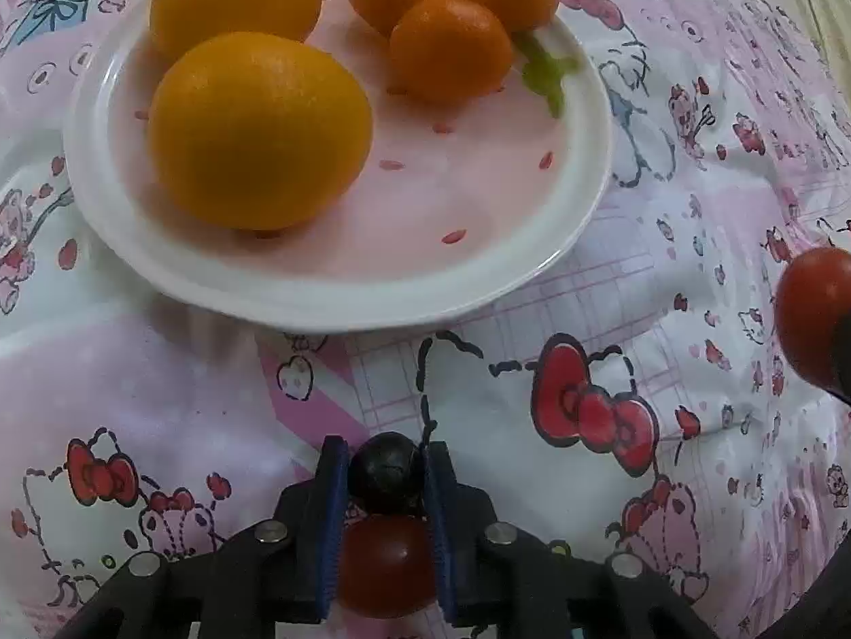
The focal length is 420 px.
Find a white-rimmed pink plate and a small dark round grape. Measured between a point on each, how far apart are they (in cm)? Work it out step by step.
White-rimmed pink plate: pixel (517, 265), depth ≈ 11.1 cm
Small dark round grape: pixel (385, 473), depth ≈ 10.9 cm
Offset in the image plane ≈ 6.7 cm
Depth offset = 11.1 - 10.9 = 0.2 cm
Straight-line distance = √(offset in the image plane² + depth offset²) = √(6.7² + 0.2²) = 6.7 cm
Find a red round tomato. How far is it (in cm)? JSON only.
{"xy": [381, 568], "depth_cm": 9.9}
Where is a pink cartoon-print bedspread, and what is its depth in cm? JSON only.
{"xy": [109, 374], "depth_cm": 10.5}
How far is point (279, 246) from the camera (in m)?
0.12
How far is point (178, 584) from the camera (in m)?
0.06
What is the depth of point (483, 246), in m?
0.12
